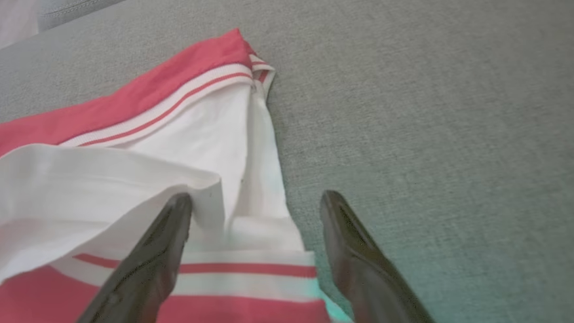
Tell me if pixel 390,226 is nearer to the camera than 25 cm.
Yes.

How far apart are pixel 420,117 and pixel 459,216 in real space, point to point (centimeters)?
5.2 cm.

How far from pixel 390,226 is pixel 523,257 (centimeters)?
4.7 cm.

